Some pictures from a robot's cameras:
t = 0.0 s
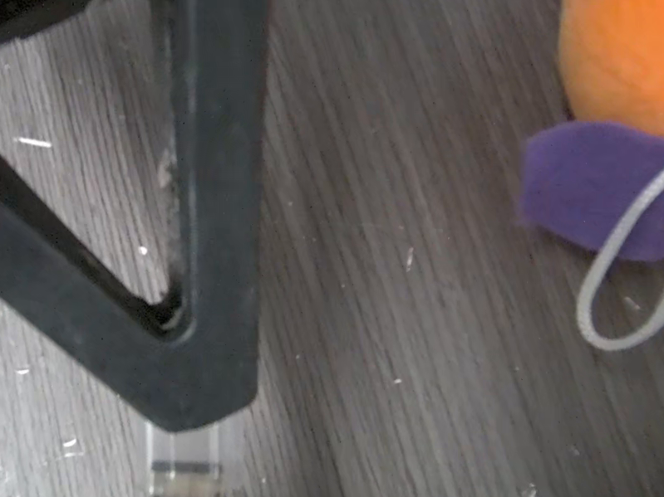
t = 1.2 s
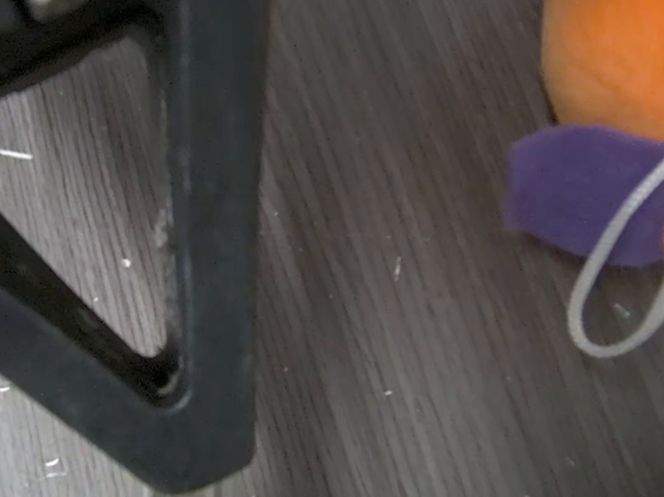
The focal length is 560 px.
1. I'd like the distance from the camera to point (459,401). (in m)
0.147
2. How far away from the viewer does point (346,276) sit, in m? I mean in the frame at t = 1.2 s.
0.149
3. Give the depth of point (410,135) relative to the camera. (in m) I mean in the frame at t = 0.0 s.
0.164
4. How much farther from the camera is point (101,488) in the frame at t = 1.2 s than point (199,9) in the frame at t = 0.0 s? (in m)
0.065
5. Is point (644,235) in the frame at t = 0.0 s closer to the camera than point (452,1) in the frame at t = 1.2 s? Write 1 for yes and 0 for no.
1
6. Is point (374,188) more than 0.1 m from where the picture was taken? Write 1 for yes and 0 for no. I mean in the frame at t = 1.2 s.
1
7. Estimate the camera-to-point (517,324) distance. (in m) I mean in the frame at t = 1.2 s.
0.155
